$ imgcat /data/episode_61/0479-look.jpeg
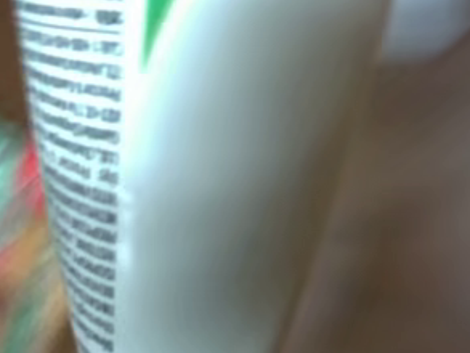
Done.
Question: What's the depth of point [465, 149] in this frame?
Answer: 28.4 cm

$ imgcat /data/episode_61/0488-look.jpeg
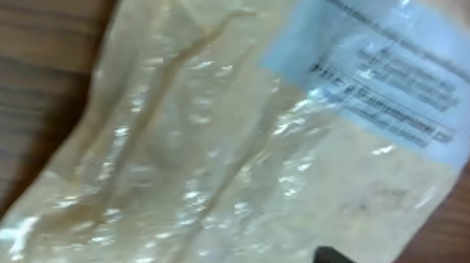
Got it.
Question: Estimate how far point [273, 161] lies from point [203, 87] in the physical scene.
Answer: 3.8 cm

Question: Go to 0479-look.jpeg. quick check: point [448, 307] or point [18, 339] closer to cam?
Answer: Point [448, 307]

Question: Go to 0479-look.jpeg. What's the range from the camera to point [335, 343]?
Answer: 29.3 cm

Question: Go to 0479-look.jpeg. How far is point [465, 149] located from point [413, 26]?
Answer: 6.9 cm

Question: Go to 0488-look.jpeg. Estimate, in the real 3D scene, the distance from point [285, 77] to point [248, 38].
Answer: 1.7 cm

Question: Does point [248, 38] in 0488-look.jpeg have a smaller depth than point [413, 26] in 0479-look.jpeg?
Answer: Yes

